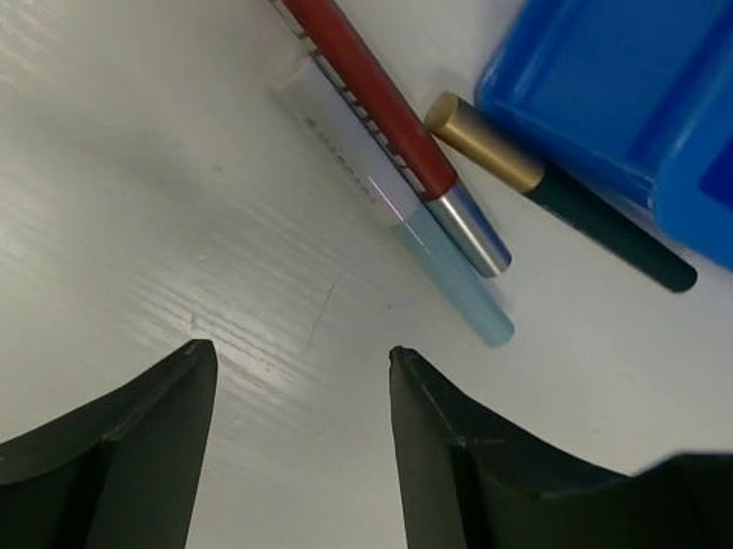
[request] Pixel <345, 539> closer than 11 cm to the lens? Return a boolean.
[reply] false
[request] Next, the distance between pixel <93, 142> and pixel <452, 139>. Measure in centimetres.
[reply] 10.1 cm
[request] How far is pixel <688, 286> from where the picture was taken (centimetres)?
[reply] 23.8 cm
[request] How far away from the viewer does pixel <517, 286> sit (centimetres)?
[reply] 22.5 cm
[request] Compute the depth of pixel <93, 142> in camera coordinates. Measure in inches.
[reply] 6.1 in
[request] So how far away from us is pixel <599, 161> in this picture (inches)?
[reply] 5.4 in
